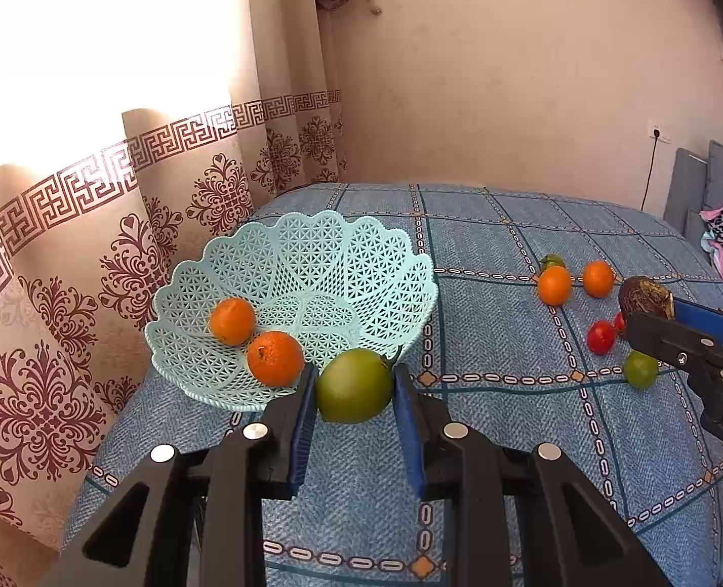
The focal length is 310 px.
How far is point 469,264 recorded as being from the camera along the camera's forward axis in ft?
1.032

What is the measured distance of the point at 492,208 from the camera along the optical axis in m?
0.439

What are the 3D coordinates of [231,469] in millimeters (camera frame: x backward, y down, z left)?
(-61, 42, 30)

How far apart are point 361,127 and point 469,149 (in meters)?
0.441

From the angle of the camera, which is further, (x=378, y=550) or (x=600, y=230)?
(x=600, y=230)

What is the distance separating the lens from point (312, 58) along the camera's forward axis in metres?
0.653

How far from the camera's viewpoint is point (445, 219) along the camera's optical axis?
39.3 cm

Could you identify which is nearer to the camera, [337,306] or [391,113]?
[337,306]

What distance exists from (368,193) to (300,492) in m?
0.439

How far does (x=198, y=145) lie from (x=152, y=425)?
0.371 meters

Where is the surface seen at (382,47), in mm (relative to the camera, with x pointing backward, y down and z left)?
(-899, -921, -86)

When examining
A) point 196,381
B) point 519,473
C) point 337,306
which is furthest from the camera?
point 337,306

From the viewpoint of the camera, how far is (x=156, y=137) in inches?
12.99

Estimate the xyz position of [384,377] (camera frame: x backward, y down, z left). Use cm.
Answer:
(-11.0, 3.0, -0.8)

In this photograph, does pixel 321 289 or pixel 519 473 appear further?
pixel 321 289

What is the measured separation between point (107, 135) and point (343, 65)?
107.9 centimetres

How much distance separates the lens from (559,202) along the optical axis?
472 mm

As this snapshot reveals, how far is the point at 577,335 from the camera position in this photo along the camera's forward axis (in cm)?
23.1

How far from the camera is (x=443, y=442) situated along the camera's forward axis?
7.6cm

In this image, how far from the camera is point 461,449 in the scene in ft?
0.234

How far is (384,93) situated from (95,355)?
119.7cm

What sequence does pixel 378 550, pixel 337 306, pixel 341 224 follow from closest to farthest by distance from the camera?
pixel 378 550 < pixel 337 306 < pixel 341 224

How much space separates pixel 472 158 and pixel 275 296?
1.138 metres
